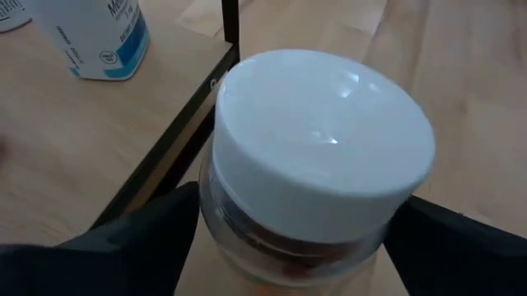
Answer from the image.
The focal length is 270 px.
1. How far must the fingertips go to be at the white-capped bottle at column 317, row 155, in cm? Leave out the unit.
5.4
